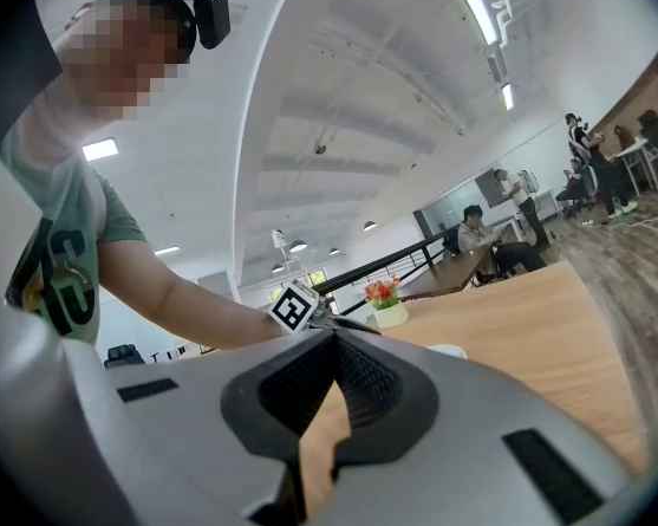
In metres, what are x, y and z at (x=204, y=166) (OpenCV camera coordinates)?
(-2.287, -1.697, 2.603)

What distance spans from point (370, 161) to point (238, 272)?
508.7cm

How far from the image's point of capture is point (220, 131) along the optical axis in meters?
2.083

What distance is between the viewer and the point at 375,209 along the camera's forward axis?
6798 millimetres

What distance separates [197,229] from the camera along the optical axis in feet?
14.133

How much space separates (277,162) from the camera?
3.382 meters

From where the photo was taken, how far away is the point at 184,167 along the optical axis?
7.920 feet

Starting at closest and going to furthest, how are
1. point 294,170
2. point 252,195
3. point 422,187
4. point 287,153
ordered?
point 252,195 < point 287,153 < point 294,170 < point 422,187

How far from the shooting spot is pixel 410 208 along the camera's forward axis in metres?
5.902

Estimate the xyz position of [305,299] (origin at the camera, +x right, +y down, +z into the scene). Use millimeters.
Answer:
(-38, 59, 284)

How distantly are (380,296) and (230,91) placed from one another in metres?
2.880

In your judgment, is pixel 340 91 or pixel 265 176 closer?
pixel 340 91

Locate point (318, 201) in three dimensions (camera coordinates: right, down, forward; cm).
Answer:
(-34.3, -190.7, 532.9)

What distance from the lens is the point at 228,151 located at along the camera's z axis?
2516mm

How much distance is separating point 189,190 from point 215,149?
4.013 feet

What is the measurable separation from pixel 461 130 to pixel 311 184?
4.678m

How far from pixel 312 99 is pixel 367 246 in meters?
5.683

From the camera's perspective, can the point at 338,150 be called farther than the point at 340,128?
Yes

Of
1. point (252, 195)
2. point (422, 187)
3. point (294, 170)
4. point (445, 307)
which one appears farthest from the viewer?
point (422, 187)

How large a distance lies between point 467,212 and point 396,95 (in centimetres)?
259.5

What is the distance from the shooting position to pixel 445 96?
227.5 centimetres

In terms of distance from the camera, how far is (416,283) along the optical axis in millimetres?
1328

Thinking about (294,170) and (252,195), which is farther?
(294,170)
